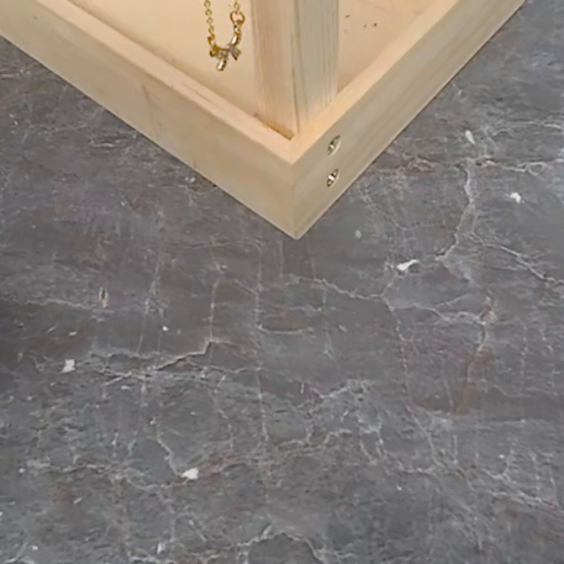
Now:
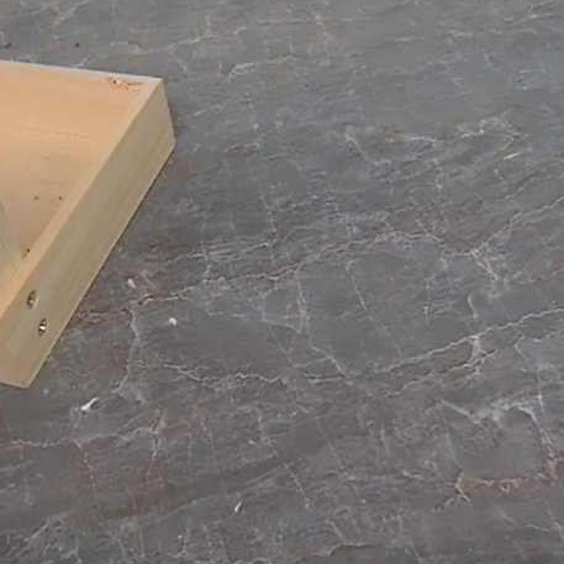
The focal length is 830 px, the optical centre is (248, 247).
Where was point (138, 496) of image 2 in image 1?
[456, 391]
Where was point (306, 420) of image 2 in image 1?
out of view
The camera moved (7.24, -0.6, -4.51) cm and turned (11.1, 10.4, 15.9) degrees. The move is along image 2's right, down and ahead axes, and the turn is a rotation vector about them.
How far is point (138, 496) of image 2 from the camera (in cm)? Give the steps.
Same point in image 1: (456, 391)
Lens distortion: small, but non-square pixels can throw off triangulation
Estimated depth ≈ 29.4 cm
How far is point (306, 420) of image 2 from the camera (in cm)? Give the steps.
Same point in image 1: out of view, so can't triangulate
Estimated depth ≈ 30.7 cm
